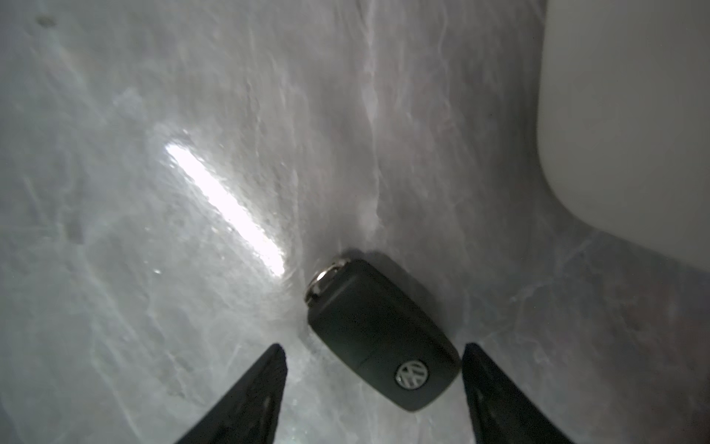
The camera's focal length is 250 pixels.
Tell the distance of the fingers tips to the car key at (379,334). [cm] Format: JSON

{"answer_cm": 1.1}

